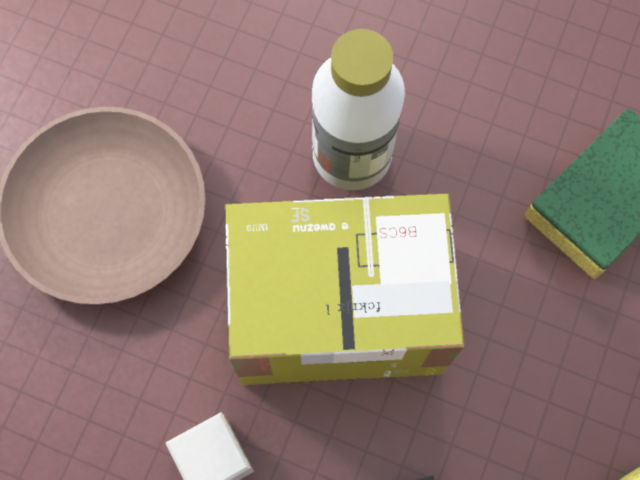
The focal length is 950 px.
Question: Work out how far the spot at 503,52 is from the camera's viewpoint. (in mm) Number only.
Answer: 592

Question: Depth to the bowl at 100,205, please. (in mm) Number only.
Answer: 556

Question: Determine the additional camera distance of the spot at 49,26 over the block at 210,452. (in mm) Number only.
Answer: 109

Question: i need the depth for the sponge at 595,199
(in mm) Number only.
Answer: 536

